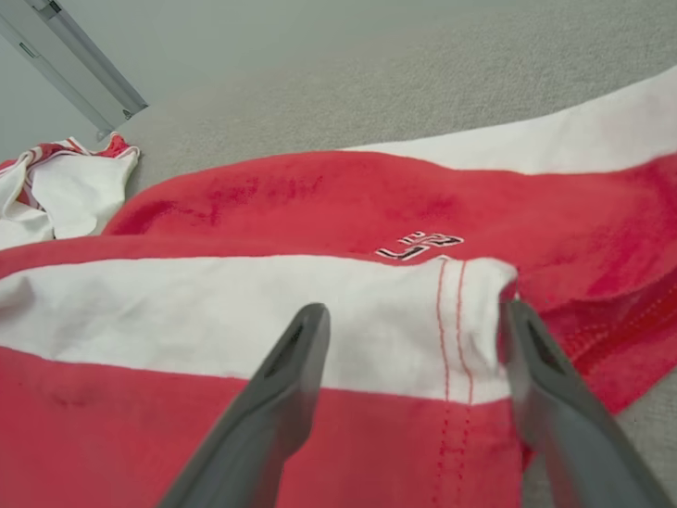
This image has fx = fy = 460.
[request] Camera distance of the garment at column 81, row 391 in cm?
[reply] 18.2 cm.
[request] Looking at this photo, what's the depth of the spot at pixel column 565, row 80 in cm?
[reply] 20.6 cm.
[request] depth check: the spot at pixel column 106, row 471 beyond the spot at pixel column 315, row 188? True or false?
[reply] False.
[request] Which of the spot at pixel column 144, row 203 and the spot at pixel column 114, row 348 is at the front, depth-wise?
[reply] The spot at pixel column 114, row 348.
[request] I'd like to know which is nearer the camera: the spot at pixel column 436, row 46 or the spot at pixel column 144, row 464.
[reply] The spot at pixel column 144, row 464.
